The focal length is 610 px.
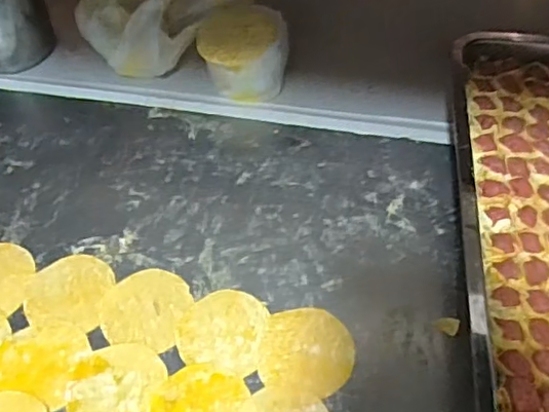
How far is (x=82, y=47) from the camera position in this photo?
0.771 m

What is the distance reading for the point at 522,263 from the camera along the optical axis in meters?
0.528

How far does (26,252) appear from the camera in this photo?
0.584 meters

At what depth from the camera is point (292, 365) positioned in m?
0.518

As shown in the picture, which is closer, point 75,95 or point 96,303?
point 96,303

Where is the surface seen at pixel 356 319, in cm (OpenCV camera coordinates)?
(7.4, 10.1, 54.5)

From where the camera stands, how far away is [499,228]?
555 millimetres

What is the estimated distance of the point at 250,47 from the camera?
639 millimetres

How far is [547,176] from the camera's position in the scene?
1.921 feet

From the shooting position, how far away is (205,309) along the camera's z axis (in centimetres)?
54.9

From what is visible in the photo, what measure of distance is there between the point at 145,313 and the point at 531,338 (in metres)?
0.329

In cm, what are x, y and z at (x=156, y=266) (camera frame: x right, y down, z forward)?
(-11.3, 5.8, 57.6)

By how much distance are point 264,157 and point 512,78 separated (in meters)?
0.281

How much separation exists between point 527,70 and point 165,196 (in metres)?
0.414

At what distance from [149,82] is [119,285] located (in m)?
0.269

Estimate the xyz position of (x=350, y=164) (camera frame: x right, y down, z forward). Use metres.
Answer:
(0.080, -0.043, 0.641)

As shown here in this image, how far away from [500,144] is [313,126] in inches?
7.66

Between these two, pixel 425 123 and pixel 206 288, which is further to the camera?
pixel 425 123

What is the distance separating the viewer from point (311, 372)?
51.4 cm

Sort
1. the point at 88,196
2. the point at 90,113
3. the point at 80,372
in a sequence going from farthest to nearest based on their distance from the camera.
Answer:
the point at 90,113, the point at 88,196, the point at 80,372

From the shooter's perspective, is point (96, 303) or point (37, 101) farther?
point (37, 101)

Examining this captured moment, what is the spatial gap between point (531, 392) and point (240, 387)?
22.8 centimetres

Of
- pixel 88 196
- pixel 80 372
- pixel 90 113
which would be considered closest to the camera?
pixel 80 372
